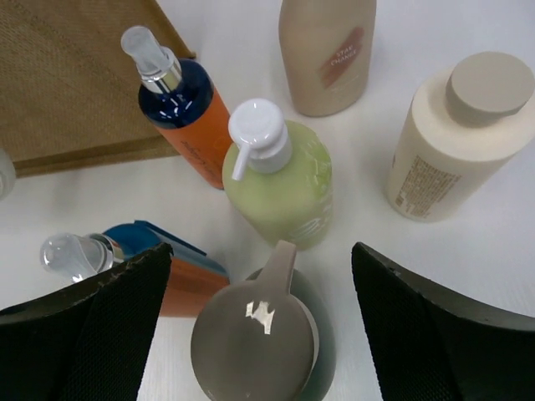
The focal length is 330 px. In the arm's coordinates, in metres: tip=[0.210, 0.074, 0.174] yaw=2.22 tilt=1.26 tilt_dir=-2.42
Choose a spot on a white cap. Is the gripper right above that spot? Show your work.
White cap: pixel (257, 125)
Spot straight below the gripper: (299, 291)
Offset right in the image ≈ -0.002 m
Offset up in the image ≈ 0.064 m
Image right, in the arm's axes = (cos(yaw), sin(yaw)) = (cos(2.22), sin(2.22)) = (-0.605, 0.797)
Image up, in the arm's axes = (-sin(yaw), cos(yaw)) = (-0.797, -0.605)
Move = offset right × image right + offset up × image up = -0.002 × (-0.605, 0.797) + 0.064 × (-0.797, -0.605) = (-0.050, -0.040) m
Goal = tip + move = (0.210, 0.074) + (-0.050, -0.040) = (0.160, 0.034) m
Distance to move = √((-0.050)² + (-0.040)²) = 0.064 m
Lined up (within 0.02 m)? 0.064 ≥ 0.02, so no
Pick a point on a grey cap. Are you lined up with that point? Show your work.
Grey cap: pixel (491, 83)
Spot straight below the gripper: (299, 291)
Offset right in the image ≈ 0.120 m
Offset up in the image ≈ 0.086 m
Image right, in the arm's axes = (cos(yaw), sin(yaw)) = (cos(2.22), sin(2.22)) = (-0.605, 0.797)
Image up, in the arm's axes = (-sin(yaw), cos(yaw)) = (-0.797, -0.605)
Move = offset right × image right + offset up × image up = 0.120 × (-0.605, 0.797) + 0.086 × (-0.797, -0.605) = (-0.141, 0.044) m
Goal = tip + move = (0.210, 0.074) + (-0.141, 0.044) = (0.069, 0.118) m
Distance to move = √((-0.141)² + 0.044²) = 0.148 m
Lined up (within 0.02 m)? 0.148 ≥ 0.02, so no
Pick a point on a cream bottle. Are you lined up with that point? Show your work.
Cream bottle: pixel (471, 119)
Spot straight below the gripper: (299, 291)
Offset right in the image ≈ 0.111 m
Offset up in the image ≈ 0.072 m
Image right, in the arm's axes = (cos(yaw), sin(yaw)) = (cos(2.22), sin(2.22)) = (-0.605, 0.797)
Image up, in the arm's axes = (-sin(yaw), cos(yaw)) = (-0.797, -0.605)
Move = offset right × image right + offset up × image up = 0.111 × (-0.605, 0.797) + 0.072 × (-0.797, -0.605) = (-0.125, 0.045) m
Goal = tip + move = (0.210, 0.074) + (-0.125, 0.045) = (0.085, 0.119) m
Distance to move = √((-0.125)² + 0.045²) = 0.133 m
Lined up (within 0.02 m)? 0.133 ≥ 0.02, so no
